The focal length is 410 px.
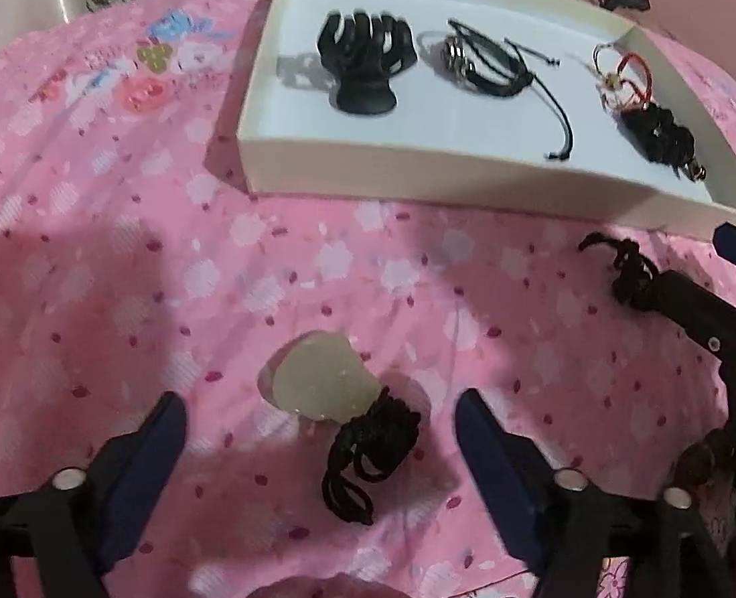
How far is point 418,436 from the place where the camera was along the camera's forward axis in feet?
0.43

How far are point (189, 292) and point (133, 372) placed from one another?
3.7 centimetres

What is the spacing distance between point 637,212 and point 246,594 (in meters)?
0.23

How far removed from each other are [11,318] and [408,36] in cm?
22.3

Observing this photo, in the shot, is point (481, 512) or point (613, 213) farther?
point (613, 213)

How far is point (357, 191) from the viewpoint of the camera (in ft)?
0.55

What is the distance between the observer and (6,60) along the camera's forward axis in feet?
0.69

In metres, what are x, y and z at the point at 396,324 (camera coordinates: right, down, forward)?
(0.010, 0.009, 0.150)

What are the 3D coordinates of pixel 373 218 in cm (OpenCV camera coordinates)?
(0.3, -3.3, 17.1)

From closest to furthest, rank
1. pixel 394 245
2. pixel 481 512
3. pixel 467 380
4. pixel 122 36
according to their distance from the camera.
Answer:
1. pixel 481 512
2. pixel 467 380
3. pixel 394 245
4. pixel 122 36

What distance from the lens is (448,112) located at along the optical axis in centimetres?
20.6

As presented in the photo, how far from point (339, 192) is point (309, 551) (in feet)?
0.45

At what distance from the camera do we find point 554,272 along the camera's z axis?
0.17m

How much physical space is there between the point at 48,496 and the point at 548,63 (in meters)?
0.35

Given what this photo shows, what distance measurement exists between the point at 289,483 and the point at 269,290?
0.07m

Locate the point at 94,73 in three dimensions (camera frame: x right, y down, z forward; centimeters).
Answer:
(-16.6, -14.2, 18.8)

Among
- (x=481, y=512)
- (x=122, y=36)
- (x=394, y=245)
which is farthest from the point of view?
(x=122, y=36)

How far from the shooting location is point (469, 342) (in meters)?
0.15

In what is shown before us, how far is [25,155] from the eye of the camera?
159mm

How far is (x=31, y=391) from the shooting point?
11.1cm

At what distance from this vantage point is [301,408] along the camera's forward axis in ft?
0.43

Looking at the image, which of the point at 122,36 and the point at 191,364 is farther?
the point at 122,36

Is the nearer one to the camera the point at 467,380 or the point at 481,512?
the point at 481,512
